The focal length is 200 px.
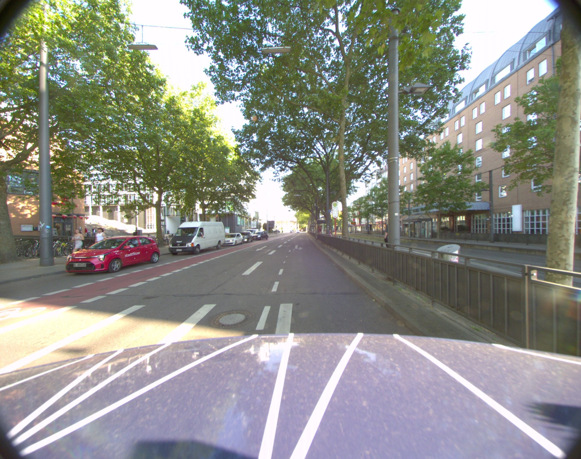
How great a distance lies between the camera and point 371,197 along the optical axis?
48268 millimetres

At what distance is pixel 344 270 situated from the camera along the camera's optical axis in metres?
7.51

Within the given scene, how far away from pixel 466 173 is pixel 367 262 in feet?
75.4

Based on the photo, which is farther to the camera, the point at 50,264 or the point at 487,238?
the point at 487,238

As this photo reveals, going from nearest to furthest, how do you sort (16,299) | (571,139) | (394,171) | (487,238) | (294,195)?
(571,139) < (394,171) < (16,299) < (487,238) < (294,195)

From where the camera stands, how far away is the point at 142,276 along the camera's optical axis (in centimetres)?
820

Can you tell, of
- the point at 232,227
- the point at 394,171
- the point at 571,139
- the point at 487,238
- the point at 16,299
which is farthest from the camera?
the point at 232,227

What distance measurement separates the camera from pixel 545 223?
80.0 feet

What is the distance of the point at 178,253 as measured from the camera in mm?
14016

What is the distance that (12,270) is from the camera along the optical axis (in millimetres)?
8951

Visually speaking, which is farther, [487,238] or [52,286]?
[487,238]

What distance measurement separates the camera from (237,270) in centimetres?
873

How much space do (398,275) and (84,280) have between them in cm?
1071

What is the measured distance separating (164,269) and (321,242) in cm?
1445

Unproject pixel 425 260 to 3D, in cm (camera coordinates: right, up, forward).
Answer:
(236, -50, 360)

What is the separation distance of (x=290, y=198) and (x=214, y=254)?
31.2m

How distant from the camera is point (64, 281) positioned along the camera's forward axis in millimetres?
7646

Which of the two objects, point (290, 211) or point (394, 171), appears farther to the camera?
point (290, 211)

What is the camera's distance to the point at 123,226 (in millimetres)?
56049

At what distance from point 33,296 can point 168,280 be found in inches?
130

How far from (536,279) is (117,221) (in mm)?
80732

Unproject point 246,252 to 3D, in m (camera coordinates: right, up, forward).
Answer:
(-3.59, -1.64, 16.39)

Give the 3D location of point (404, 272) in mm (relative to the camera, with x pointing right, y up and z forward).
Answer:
(2405, -869, 4343)
